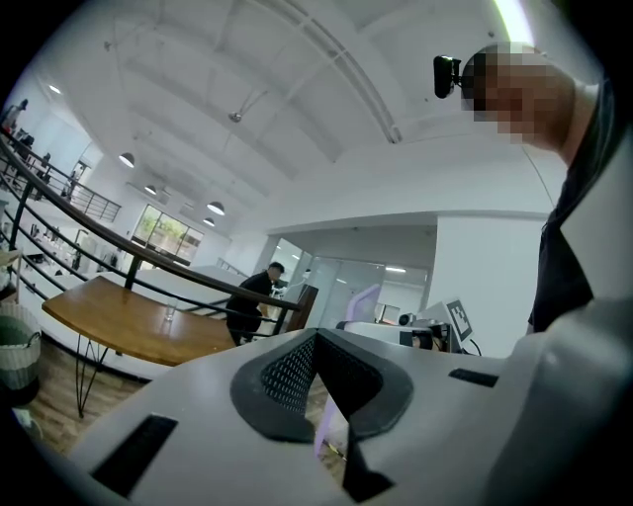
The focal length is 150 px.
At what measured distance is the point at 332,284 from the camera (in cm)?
413.7

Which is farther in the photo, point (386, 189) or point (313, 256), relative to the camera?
point (313, 256)

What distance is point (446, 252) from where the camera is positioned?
0.93 meters

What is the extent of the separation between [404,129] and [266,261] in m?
4.12

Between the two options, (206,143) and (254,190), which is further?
(254,190)

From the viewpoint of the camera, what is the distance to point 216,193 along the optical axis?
214.99 inches

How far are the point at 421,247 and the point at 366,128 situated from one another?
2.60 metres

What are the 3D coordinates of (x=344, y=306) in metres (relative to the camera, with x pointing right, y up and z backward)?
(0.724, -1.356, -3.586)

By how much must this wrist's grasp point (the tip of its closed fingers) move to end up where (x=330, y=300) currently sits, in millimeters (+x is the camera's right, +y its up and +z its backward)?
(401, -1255, -3829)

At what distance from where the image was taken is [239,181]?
4438 mm

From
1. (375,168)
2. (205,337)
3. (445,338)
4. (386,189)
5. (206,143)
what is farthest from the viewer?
(206,143)

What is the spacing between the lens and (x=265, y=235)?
420.7 cm

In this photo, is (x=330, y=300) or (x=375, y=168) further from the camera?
(x=330, y=300)

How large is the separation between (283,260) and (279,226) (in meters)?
2.38

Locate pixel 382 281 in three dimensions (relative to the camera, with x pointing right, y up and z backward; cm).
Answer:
(151.5, -64.5, -321.0)

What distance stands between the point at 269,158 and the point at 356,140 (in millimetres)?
2147

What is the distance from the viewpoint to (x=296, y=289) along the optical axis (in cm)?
478.8

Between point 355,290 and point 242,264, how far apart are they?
354.8 centimetres

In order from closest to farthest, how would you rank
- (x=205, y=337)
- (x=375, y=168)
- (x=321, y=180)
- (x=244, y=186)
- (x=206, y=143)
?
1. (x=205, y=337)
2. (x=375, y=168)
3. (x=321, y=180)
4. (x=206, y=143)
5. (x=244, y=186)

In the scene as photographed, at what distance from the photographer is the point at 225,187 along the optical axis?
196.31 inches

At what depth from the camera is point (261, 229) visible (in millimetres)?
3770

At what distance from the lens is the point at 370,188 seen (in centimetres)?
170.6

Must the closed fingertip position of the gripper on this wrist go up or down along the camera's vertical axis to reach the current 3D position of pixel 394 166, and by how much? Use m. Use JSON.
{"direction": "up", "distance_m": 1.130}

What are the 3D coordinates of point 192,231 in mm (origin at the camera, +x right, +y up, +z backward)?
(-6343, 1095, -6374)

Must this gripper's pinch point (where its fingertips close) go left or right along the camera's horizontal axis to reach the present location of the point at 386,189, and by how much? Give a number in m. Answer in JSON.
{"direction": "right", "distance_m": 0.793}

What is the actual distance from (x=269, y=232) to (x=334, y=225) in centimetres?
221.7

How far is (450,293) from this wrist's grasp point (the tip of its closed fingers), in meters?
1.18
